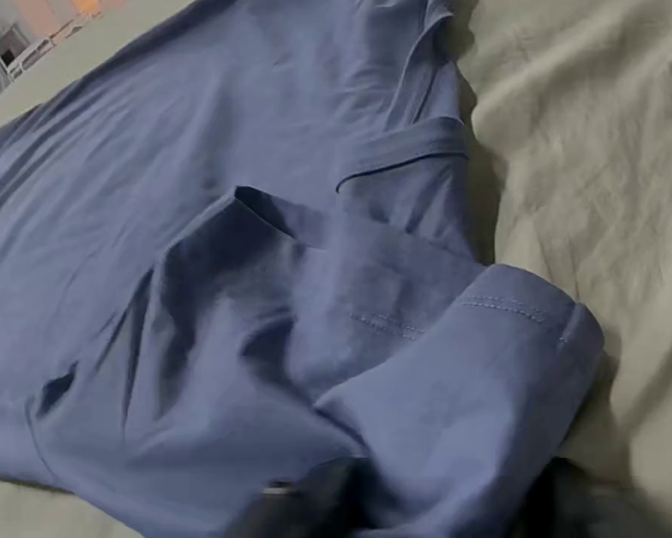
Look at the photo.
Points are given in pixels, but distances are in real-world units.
Euclidean the spot at pixel <96, 294>–the spot at pixel <356, 365> = 6.0 inches
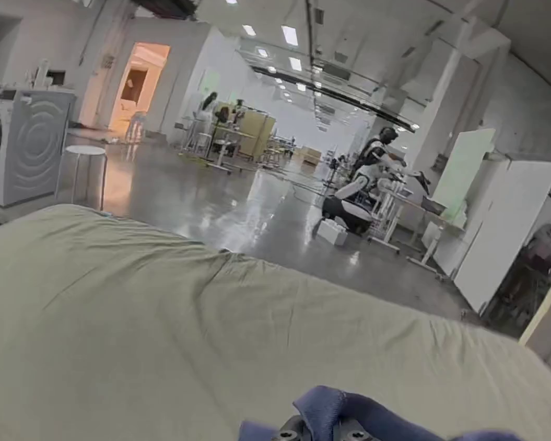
Euclidean the spot at pixel <284, 146>–the spot at pixel <467, 186> = 174.9 inches
